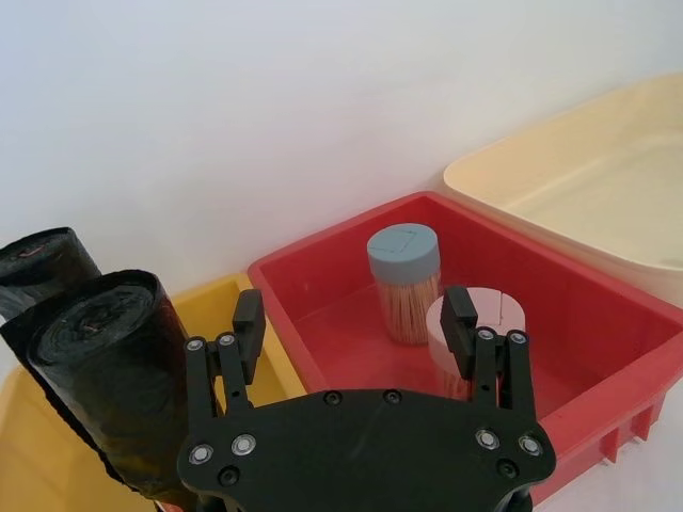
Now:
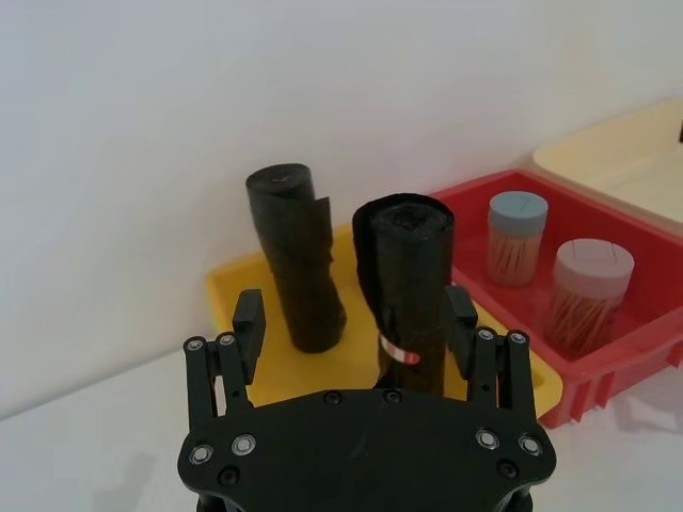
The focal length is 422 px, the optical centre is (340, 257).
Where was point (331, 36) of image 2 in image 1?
[115, 58]
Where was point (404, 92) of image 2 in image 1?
[246, 116]
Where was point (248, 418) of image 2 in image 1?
on the gripper
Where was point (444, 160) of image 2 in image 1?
[325, 192]
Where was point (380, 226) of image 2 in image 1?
[44, 337]
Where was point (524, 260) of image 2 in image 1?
[420, 313]
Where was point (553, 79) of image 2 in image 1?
[455, 80]
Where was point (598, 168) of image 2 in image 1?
[535, 178]
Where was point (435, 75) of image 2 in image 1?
[287, 91]
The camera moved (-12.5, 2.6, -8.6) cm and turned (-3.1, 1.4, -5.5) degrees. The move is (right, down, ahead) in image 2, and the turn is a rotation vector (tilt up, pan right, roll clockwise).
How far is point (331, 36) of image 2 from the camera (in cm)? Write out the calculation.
Match in image 1: (115, 58)
Lens distortion: small
Corrected for the turn = (115, 58) rotated by (3.1, -1.4, 5.5) degrees = (117, 4)
Disparity in x = 117 - 331 = -214 px
Pixels from centre = 117 - 340 = -223 px
Depth = (focal length · move right - pixels from centre · move ahead) / disparity = (422 · (-12.5) - (-223) · (-8.6)) / (-214) = (-5275 - 1917.8) / (-214) = -7192.8 / (-214) = 33.6 cm
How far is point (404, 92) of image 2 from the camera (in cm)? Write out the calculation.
Match in image 1: (246, 116)
Lens distortion: small
Corrected for the turn = (246, 116) rotated by (3.1, -1.4, 5.5) degrees = (249, 80)
Disparity in x = 249 - 404 = -155 px
Pixels from centre = 249 - 340 = -91 px
Depth = (focal length · move right - pixels from centre · move ahead) / disparity = (422 · (-12.5) - (-91) · (-8.6)) / (-155) = (-5275 - 782.6) / (-155) = -6057.6 / (-155) = 39.1 cm
